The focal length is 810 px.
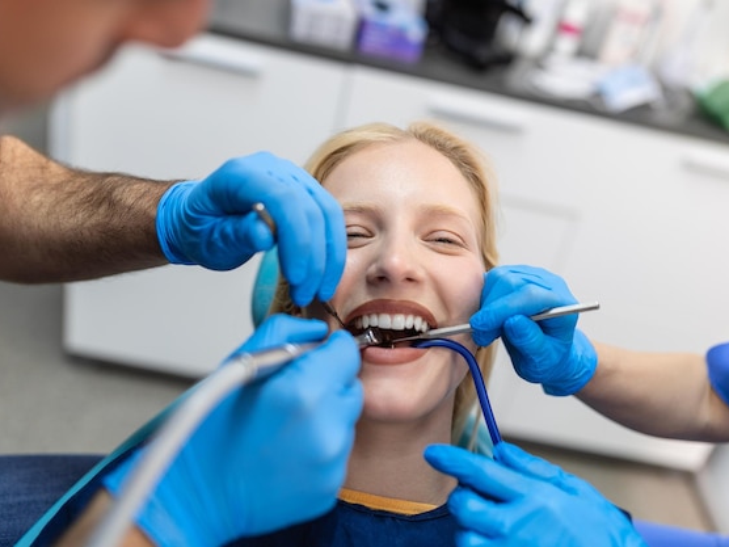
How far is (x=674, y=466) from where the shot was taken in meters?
2.65

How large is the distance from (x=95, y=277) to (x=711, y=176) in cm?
154

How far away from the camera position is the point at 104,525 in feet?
1.83

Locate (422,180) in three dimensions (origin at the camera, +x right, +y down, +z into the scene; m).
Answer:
(0.09, -0.14, 1.24)

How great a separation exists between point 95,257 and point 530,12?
1509mm

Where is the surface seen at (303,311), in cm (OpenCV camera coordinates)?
(-9, 6, 126)

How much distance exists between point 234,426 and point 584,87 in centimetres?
163

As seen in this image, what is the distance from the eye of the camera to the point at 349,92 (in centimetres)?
203

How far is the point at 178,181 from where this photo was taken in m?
1.34

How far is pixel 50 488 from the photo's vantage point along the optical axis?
50.7 inches

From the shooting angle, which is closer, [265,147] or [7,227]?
[7,227]

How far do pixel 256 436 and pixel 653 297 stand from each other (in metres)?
1.69

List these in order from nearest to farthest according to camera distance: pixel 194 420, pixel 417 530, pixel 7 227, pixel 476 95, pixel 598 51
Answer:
pixel 194 420
pixel 417 530
pixel 7 227
pixel 476 95
pixel 598 51

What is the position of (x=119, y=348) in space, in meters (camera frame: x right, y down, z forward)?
(-0.74, 0.23, 2.46)

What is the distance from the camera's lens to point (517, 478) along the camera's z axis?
3.26 ft

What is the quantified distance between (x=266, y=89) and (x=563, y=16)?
3.02 ft

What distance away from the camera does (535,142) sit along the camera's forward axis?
81.7 inches

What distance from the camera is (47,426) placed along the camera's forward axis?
7.69 feet

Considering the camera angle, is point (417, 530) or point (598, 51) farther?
point (598, 51)

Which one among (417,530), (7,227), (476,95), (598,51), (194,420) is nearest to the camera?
(194,420)

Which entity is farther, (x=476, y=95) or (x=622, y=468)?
(x=622, y=468)

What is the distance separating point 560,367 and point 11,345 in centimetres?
194

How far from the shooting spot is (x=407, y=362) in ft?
3.72
